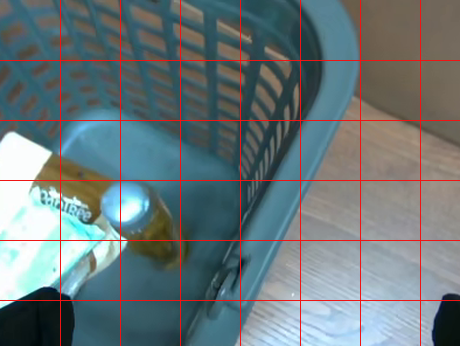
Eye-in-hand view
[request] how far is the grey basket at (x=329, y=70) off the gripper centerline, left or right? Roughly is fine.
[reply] Right by 39 millimetres
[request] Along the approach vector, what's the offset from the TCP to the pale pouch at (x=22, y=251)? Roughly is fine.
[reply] 198 millimetres
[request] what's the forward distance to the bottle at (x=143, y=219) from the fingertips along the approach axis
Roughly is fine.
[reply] 139 millimetres
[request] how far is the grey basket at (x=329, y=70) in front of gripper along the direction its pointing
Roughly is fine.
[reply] 116 millimetres
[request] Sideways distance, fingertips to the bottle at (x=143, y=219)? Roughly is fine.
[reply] Left by 69 millimetres
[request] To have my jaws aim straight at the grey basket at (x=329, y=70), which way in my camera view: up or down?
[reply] Up
